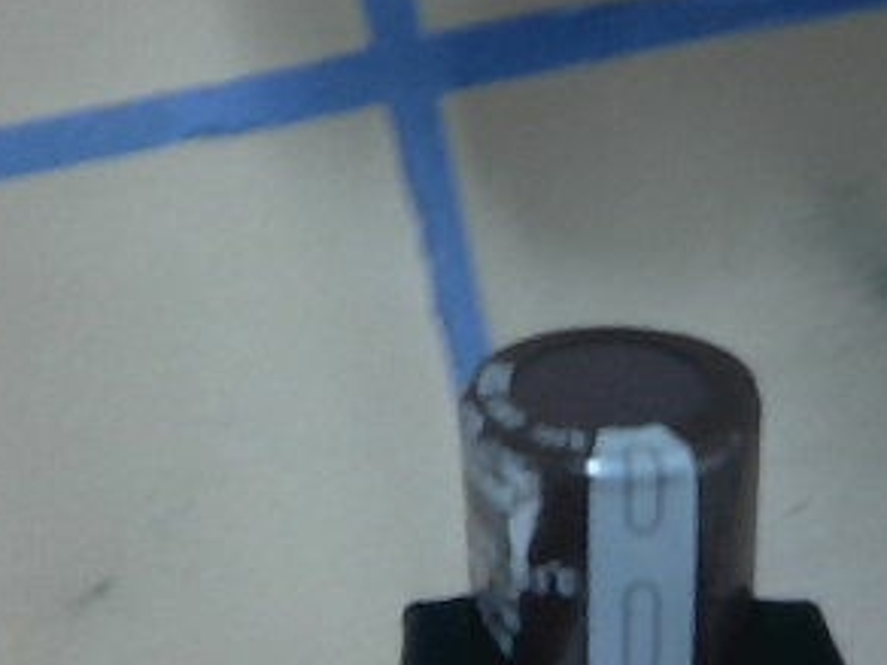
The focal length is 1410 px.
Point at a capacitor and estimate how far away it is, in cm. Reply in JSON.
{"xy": [609, 438], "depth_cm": 13.5}
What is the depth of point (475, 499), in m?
0.144
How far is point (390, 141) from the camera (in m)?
0.258
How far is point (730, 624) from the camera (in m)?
0.143
